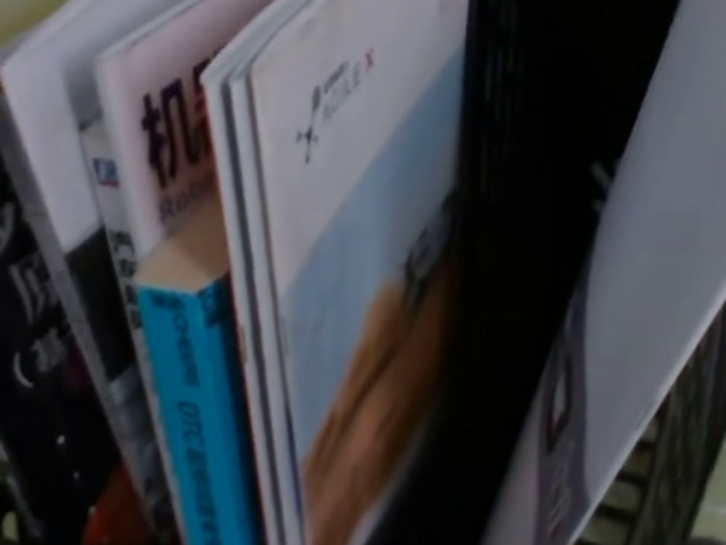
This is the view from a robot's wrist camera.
So is pixel x=435, y=261 further from the camera than 96 centimeters, would you say?
1) No 2) Yes
=> 1
So is pixel x=709, y=475 further from the camera than 82 centimeters, would you say?
1) Yes 2) No
=> 2
So is pixel x=411, y=402 further from the camera than 56 centimeters, would you say?
1) Yes 2) No
=> 2
So is pixel x=247, y=435 further from the camera than 66 centimeters, would you say?
1) No 2) Yes
=> 1
So is pixel x=506, y=187 further from the camera than 90 centimeters, would you say?
1) No 2) Yes
=> 1
So is pixel x=37, y=499 further from the camera than 30 centimeters, would you say?
1) No 2) Yes
=> 2
is the camera less than 100 centimeters away from pixel x=682, y=521
1) Yes 2) No
=> 1
Kindly provide the distance between pixel x=682, y=521 and pixel x=506, y=187.
1) 48 centimeters 2) 16 centimeters 3) 28 centimeters 4) 10 centimeters
=> 2
